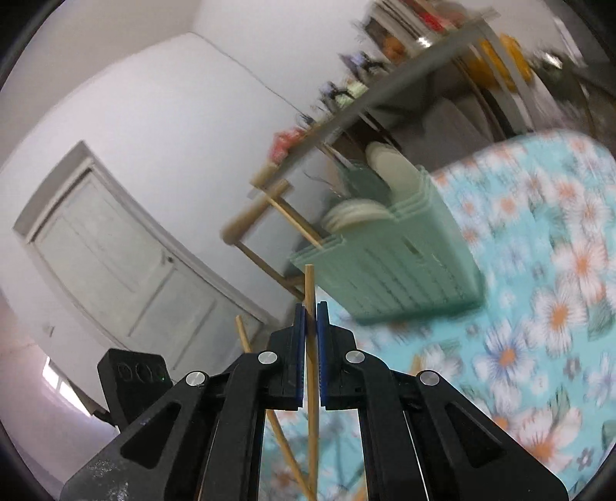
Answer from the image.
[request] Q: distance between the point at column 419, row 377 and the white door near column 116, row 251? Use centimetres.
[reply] 184.0
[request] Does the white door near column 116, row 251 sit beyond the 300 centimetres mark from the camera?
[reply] nope
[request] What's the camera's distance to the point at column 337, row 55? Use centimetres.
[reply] 137.0
